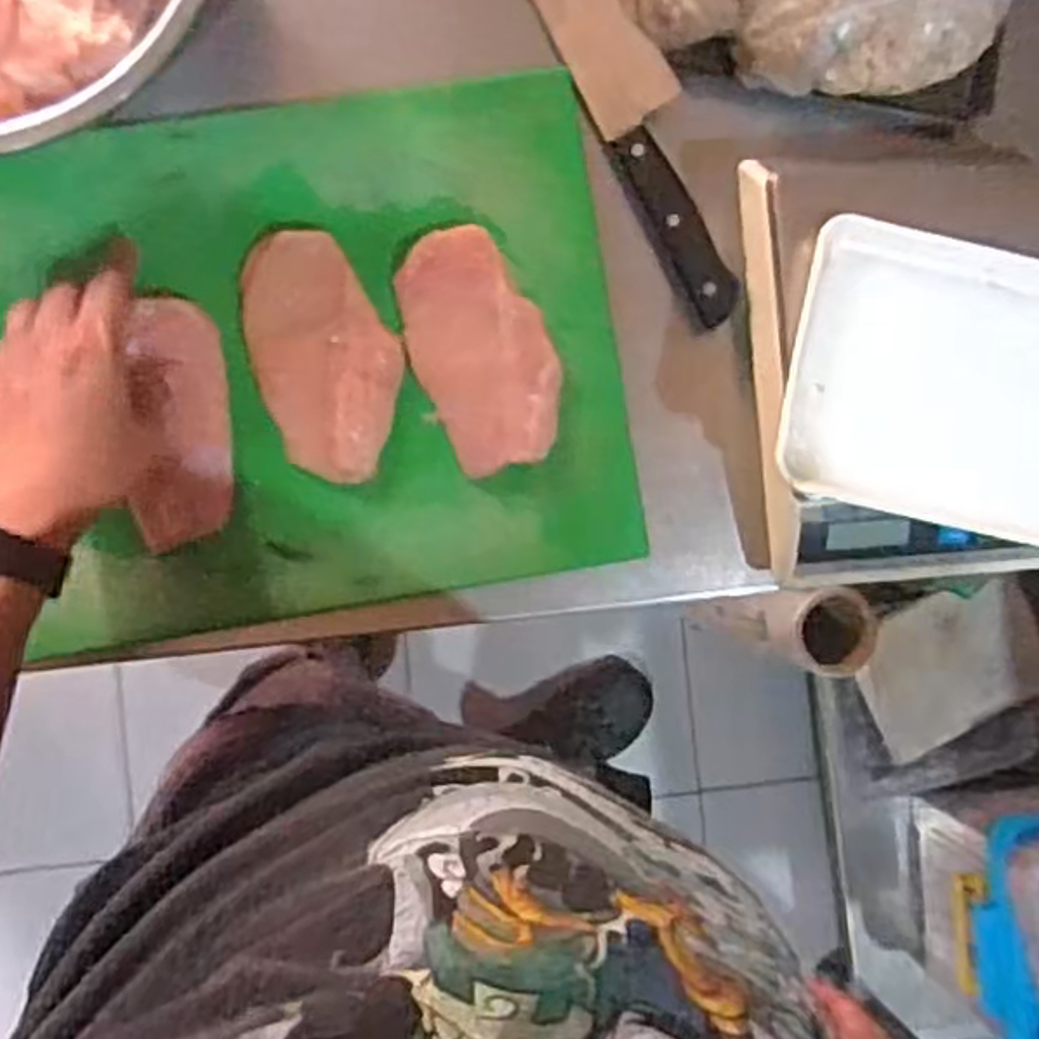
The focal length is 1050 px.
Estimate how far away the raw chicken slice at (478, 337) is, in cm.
61.3
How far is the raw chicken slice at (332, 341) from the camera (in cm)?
61.1
